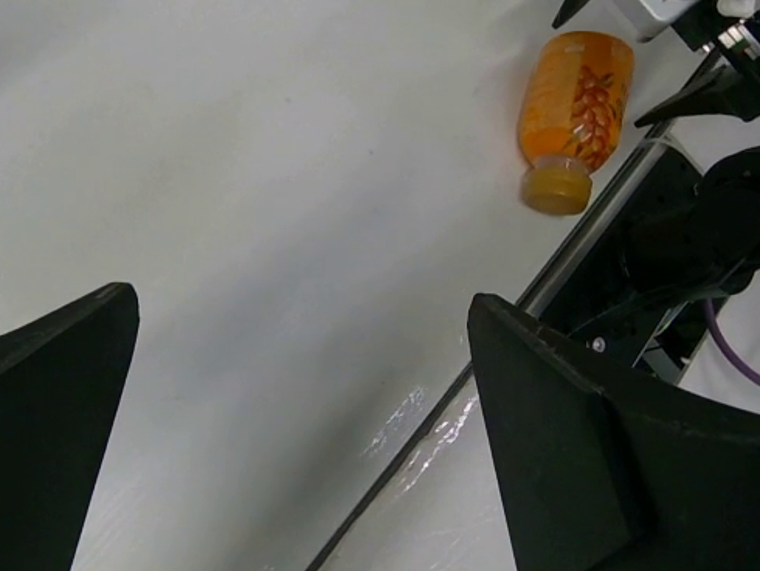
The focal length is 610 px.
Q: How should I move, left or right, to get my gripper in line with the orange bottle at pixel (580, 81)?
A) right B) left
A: A)
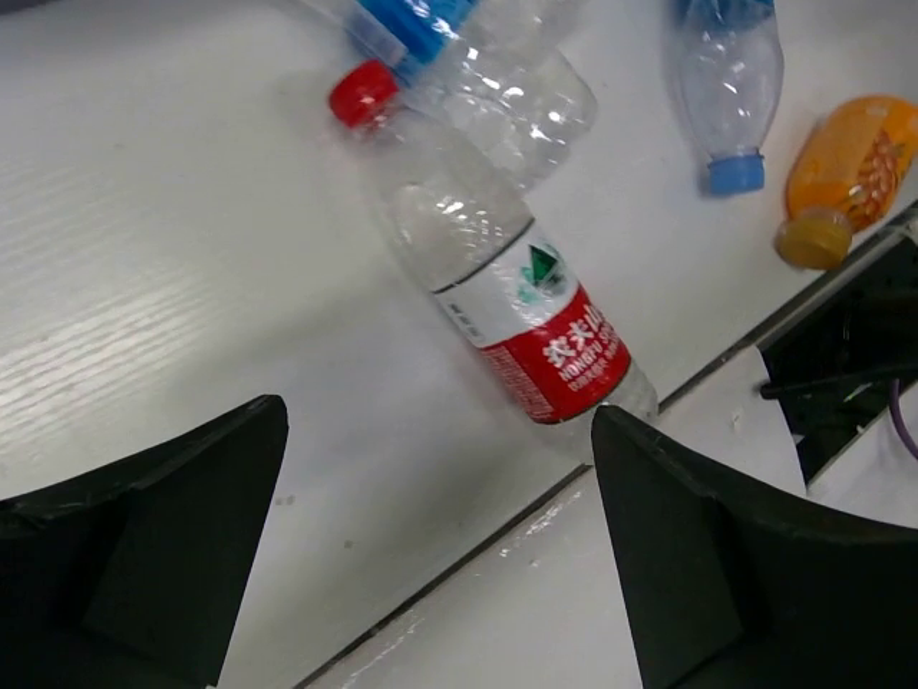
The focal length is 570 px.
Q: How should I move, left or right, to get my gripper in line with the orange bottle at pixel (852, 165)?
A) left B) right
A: B)
